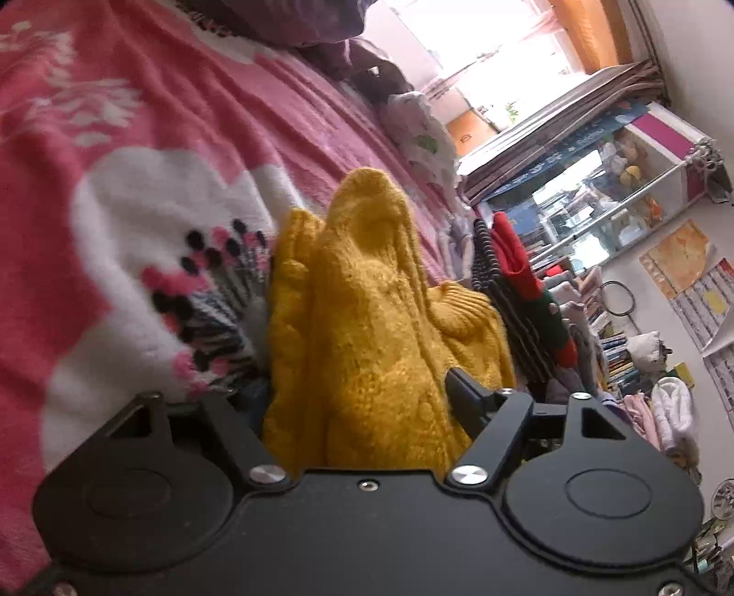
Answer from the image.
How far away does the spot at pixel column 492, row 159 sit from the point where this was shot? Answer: 204.0 centimeters
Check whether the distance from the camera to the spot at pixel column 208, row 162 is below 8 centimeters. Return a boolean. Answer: false
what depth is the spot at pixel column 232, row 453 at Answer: 6.7 centimeters
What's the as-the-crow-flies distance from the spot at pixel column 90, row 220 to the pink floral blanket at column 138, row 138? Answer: 6.2 centimeters
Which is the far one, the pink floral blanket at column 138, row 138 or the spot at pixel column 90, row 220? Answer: the pink floral blanket at column 138, row 138
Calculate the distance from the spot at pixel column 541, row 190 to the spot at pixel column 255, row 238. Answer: 225.2 centimeters
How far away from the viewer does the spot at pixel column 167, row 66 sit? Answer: 16.9 centimeters
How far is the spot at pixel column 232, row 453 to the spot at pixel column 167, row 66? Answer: 24.8 centimeters
